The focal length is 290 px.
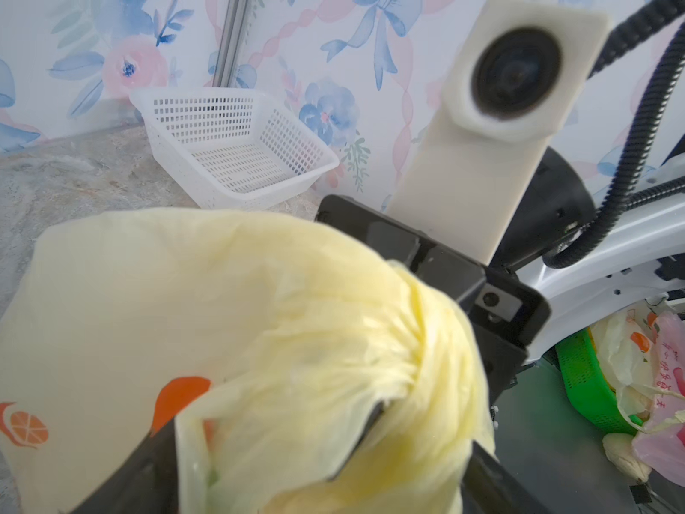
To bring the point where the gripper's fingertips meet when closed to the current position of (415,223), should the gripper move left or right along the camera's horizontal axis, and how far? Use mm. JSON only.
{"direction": "right", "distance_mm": 42}

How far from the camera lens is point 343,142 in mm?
714

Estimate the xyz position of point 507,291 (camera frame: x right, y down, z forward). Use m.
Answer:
(0.065, 0.013, 0.122)

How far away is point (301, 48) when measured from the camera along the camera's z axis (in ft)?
2.113

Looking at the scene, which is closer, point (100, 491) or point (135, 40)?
point (100, 491)

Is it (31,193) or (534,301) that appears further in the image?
(31,193)

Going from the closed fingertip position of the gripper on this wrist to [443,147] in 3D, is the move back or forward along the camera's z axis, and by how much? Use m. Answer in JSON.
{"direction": "forward", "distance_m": 0.018}

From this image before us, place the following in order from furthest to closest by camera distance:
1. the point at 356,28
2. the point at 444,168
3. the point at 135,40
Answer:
the point at 356,28 > the point at 135,40 > the point at 444,168

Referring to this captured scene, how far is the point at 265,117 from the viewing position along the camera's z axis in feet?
2.283

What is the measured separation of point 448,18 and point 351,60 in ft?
0.620

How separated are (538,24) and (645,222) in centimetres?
24.6

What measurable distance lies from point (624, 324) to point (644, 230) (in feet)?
2.028

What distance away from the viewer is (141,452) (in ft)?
0.225

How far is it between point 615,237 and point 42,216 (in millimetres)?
616

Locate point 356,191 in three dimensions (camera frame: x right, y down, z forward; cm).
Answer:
(3.3, -15.9, 76.5)

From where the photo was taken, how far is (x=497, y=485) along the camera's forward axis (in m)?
0.067

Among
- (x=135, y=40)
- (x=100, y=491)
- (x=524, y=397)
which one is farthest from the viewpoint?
(x=524, y=397)

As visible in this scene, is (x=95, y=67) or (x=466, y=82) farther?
(x=95, y=67)

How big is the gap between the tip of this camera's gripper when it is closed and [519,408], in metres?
0.681

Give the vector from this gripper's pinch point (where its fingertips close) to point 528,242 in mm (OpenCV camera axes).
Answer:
(114, -60, 81)

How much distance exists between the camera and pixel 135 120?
554mm

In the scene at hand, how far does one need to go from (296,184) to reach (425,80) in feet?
1.072

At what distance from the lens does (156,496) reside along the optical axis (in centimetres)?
6.6

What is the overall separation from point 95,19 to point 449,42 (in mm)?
600

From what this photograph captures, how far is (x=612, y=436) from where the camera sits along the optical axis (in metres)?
0.681

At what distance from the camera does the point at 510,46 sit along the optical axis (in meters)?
0.086

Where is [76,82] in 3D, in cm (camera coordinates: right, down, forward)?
(-43.2, -26.7, 42.5)
